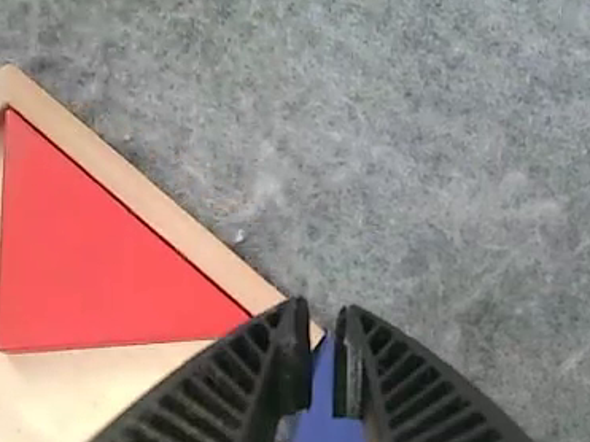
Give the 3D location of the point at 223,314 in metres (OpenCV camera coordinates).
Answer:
(-0.020, 0.026, 0.203)

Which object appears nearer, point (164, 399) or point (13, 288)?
point (164, 399)

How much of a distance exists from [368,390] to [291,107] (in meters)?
0.129

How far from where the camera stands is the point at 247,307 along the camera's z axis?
203mm

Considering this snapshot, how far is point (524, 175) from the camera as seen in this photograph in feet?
0.747

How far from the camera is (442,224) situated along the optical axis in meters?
0.220

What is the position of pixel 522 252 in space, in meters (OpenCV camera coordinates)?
(0.071, 0.010, 0.221)

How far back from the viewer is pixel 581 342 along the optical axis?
0.705 ft

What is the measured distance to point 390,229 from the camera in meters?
0.218

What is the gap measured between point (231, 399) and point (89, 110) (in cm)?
13.4

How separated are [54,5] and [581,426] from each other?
0.202 m

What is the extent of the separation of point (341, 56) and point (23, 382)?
0.133 m

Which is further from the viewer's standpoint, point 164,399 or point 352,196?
point 352,196

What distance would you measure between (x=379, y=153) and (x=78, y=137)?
0.088 metres

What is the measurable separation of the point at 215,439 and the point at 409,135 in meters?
0.146

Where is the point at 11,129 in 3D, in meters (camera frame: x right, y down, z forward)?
(-0.078, -0.026, 0.208)

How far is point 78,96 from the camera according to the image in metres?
0.219

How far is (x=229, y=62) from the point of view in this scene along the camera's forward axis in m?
0.227

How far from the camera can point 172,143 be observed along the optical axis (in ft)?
0.717

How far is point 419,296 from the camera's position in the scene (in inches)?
8.42
